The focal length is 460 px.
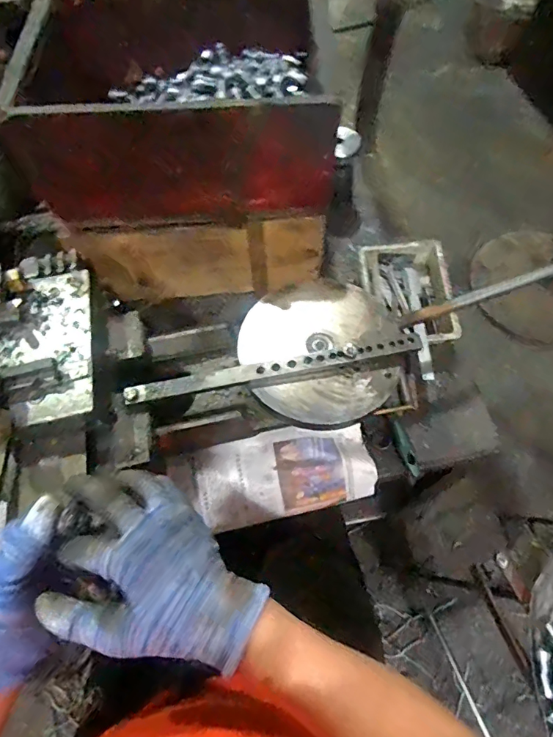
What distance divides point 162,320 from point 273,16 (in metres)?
0.571

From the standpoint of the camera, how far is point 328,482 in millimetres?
577

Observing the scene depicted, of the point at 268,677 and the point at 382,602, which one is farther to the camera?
the point at 382,602

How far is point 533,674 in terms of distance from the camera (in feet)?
1.770

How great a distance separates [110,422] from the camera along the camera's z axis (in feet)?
1.638

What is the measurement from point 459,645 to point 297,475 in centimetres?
87.5

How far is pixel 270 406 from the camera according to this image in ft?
1.703

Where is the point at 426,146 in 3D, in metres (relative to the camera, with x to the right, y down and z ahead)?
(0.551, -0.817, 1.680)

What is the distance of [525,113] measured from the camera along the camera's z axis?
1558mm

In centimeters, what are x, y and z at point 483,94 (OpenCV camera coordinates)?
(71.9, -95.1, 158.8)

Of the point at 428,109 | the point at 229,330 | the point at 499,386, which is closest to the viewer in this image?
the point at 229,330

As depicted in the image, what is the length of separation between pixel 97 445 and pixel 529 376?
1.392m

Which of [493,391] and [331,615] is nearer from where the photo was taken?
[331,615]

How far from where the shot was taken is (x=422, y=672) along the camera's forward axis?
1.090 meters

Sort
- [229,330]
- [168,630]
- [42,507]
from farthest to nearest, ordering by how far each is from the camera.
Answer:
1. [229,330]
2. [42,507]
3. [168,630]

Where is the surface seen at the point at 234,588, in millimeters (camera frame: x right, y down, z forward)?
(-29, 150, 311)

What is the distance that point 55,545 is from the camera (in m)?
0.312

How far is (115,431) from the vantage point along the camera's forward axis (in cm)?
49.4

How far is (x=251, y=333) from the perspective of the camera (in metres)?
0.549

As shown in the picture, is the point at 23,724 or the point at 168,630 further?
the point at 23,724

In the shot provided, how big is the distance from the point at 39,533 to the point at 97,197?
0.420m

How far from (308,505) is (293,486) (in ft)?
0.132

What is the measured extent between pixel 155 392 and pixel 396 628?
1.005 meters
